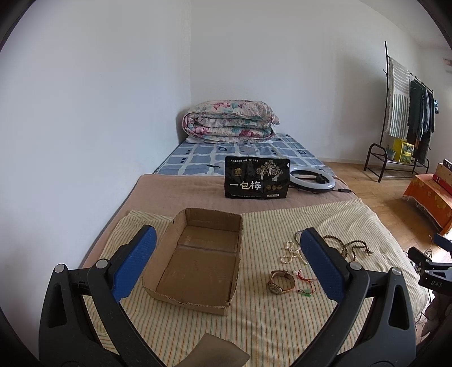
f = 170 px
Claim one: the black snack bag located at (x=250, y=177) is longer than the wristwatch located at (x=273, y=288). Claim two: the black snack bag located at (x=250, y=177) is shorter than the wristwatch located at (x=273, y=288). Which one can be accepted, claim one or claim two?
claim one
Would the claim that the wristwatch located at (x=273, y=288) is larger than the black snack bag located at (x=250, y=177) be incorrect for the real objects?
yes
